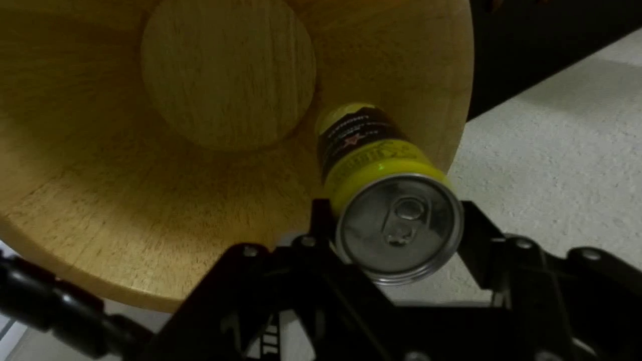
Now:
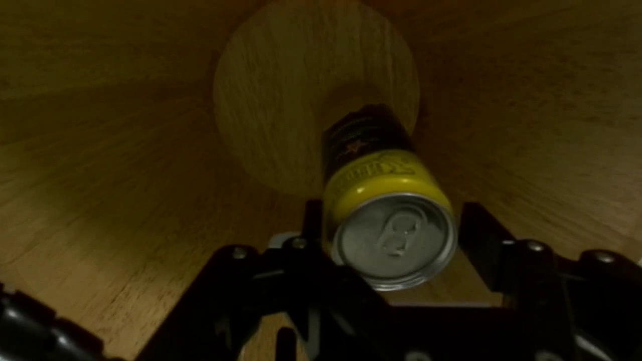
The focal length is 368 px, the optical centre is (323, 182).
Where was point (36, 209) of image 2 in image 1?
out of view
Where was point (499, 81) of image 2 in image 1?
[364, 62]
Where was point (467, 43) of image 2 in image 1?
[345, 32]
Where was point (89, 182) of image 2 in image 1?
[20, 91]
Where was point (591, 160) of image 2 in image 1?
[412, 117]
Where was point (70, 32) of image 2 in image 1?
out of view
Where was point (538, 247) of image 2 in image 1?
on the gripper
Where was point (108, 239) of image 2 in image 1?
[31, 143]
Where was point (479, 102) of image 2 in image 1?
[353, 79]
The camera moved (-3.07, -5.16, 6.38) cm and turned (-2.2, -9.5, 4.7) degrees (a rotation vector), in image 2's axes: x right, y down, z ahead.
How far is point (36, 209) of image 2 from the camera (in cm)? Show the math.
Same point in image 1: out of view, so can't triangulate
Depth ≈ 16.7 cm
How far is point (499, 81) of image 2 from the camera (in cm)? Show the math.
Same point in image 1: (364, 62)
Lens distortion: small
With the camera's turn undone = (364, 62) rotated by (2.2, 9.5, -4.7) degrees = (417, 36)
Parallax in x = 417 - 499 = -82 px
Pixels from centre = 417 - 323 = 94 px
Depth = (focal length × move right - pixels from centre × move ahead) / parallax = (368 × (-3.07) - 94 × 6.38) / (-82) = (-1129.76 - 599.72) / (-82) = -1729.48 / (-82) = 21.1 cm
